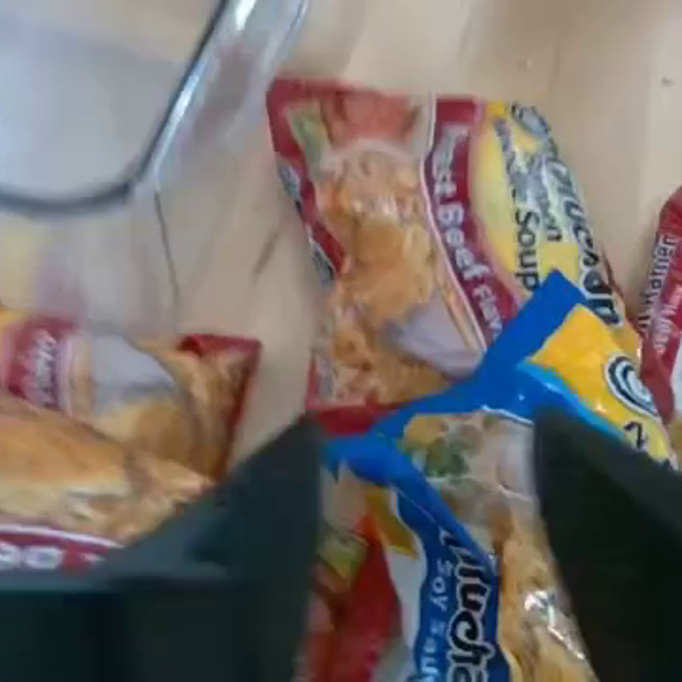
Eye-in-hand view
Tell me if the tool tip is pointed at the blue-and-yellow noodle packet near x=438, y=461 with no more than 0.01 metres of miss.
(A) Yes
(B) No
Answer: (B)
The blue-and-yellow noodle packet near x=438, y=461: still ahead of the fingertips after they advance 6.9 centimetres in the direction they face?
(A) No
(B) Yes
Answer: (A)
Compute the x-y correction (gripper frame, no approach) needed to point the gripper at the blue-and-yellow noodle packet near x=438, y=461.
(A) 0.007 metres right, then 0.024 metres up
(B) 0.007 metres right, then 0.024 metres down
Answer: (B)
